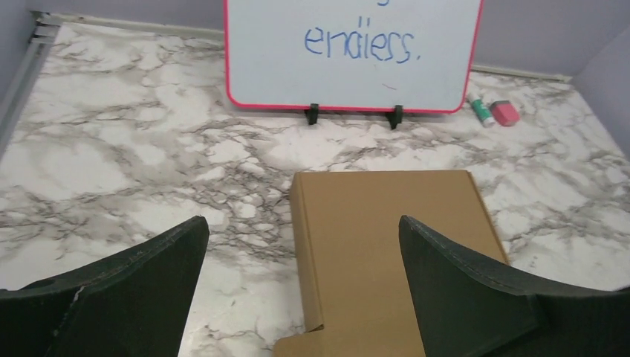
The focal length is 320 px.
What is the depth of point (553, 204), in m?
0.567
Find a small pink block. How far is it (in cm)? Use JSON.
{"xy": [504, 111], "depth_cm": 64.2}
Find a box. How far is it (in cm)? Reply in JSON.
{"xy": [348, 204], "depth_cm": 39.2}
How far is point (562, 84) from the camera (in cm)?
79.3
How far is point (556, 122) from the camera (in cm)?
70.1
